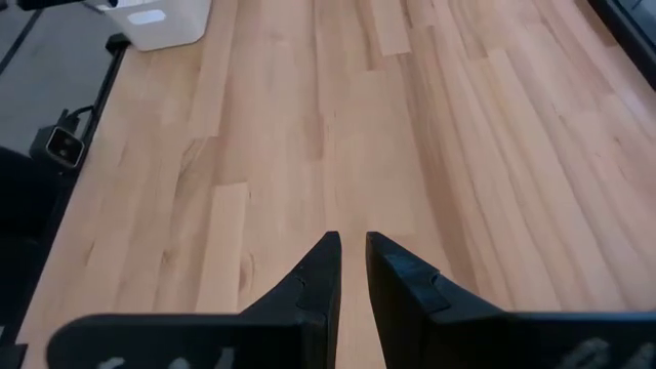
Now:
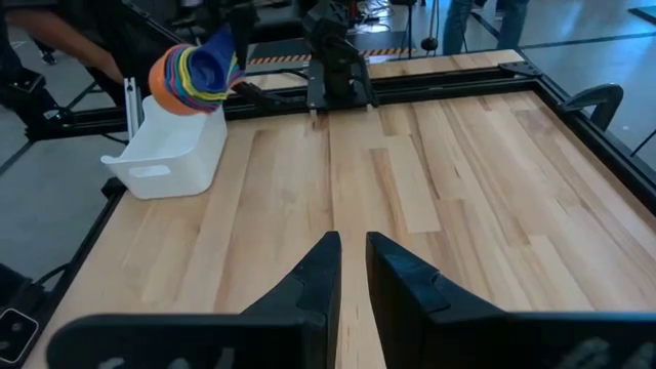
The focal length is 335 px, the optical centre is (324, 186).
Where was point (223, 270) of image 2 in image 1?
[224, 97]
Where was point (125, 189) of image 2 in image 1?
[126, 43]
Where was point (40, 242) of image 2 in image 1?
hidden
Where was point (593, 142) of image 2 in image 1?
out of view
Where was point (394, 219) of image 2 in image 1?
[370, 48]
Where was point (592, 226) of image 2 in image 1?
[547, 40]
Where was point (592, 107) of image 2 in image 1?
out of view
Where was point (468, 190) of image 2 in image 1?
[441, 19]
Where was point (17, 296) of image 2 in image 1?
[61, 120]
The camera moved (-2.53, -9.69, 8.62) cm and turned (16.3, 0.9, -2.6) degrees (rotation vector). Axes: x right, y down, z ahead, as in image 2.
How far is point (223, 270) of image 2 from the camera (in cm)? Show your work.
Same point in image 1: (224, 97)
Lens distortion: small
Corrected for the turn = (224, 97) rotated by (-16.3, -0.9, 2.6) degrees = (224, 190)
Parallax in y = 190 - 270 = -80 px
Pixels from centre = 190 - 186 = 4 px
Depth = (focal length * move down - pixels from centre * move ahead) / parallax = (335 * (-9.69) - 4 * 8.62) / (-80) = (-3246.15 - 34.48) / (-80) = -3280.63 / (-80) = 41.0 cm
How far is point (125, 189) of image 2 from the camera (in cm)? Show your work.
Same point in image 1: (126, 43)
Lens distortion: small
Corrected for the turn = (126, 43) rotated by (-16.3, -0.9, 2.6) degrees = (139, 137)
Parallax in y = 137 - 189 = -52 px
Pixels from centre = 137 - 186 = -49 px
Depth = (focal length * move down - pixels from centre * move ahead) / parallax = (335 * (-9.69) - (-49) * 8.62) / (-52) = (-3246.15 - (-422.38)) / (-52) = -2823.77 / (-52) = 54.3 cm
